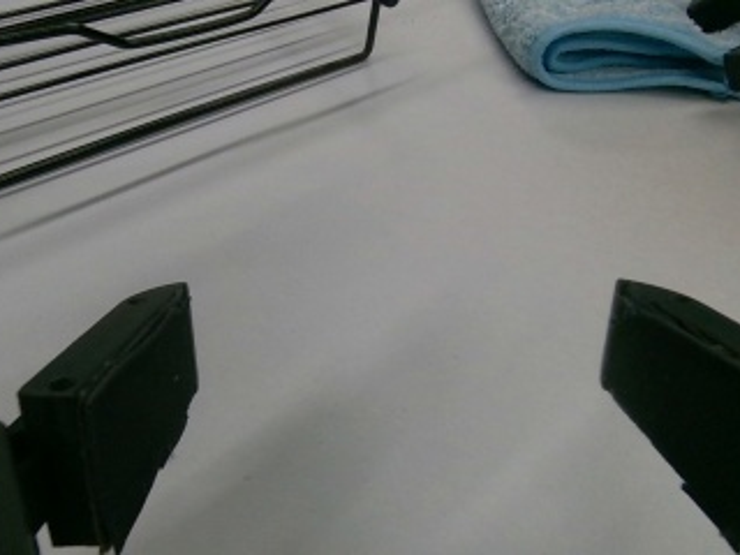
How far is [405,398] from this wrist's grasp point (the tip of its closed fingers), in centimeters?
4.4

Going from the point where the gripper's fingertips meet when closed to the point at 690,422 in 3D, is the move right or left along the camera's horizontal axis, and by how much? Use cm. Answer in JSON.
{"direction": "right", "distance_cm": 4.4}

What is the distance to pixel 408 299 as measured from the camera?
0.550 feet

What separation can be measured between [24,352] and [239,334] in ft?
0.204

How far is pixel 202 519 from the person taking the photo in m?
0.120

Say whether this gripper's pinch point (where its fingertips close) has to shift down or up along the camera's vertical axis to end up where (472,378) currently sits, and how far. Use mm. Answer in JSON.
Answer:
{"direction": "down", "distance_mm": 24}

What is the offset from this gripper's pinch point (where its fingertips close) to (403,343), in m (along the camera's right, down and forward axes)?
(0.006, 0.014, 0.044)

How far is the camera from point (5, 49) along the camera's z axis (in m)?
0.229

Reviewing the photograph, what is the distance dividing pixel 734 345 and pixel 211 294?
134 mm

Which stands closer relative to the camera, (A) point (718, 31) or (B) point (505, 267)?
(B) point (505, 267)

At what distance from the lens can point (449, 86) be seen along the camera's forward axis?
0.248 metres

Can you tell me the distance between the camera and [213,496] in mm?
124

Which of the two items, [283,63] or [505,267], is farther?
[283,63]

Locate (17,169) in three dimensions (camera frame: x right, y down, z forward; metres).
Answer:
(-0.133, -0.041, 0.181)

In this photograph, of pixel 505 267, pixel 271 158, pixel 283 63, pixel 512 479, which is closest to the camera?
pixel 512 479

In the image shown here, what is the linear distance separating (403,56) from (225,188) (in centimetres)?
13.0

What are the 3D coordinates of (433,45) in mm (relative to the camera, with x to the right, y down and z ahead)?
(34, -126, 271)

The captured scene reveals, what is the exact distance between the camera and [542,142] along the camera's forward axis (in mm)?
229

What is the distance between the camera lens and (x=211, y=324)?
153mm

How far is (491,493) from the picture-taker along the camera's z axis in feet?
0.434

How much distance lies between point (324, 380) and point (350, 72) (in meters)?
0.165

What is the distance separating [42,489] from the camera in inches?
2.40

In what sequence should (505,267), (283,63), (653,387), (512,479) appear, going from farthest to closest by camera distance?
(283,63) > (505,267) > (512,479) > (653,387)

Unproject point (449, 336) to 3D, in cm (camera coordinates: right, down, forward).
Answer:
(2.5, 1.9, 16.1)

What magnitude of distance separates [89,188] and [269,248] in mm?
75

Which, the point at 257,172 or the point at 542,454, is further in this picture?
the point at 257,172

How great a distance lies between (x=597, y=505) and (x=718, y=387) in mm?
76
